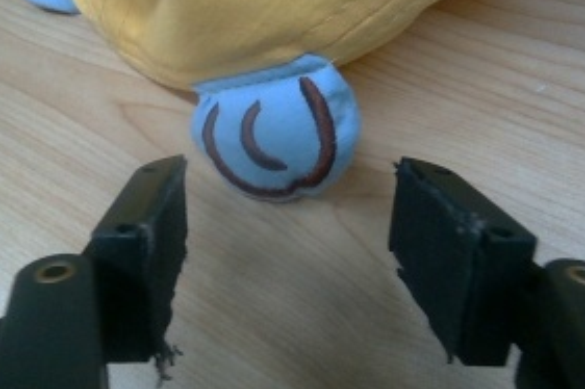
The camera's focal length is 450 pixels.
Is the small light-blue ear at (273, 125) over 9.6 cm across?
Options: No | Yes
No
quick one: in the image, would the small light-blue ear go down or up to get to the yellow cloth at (213, 1)?
Options: up | down
up
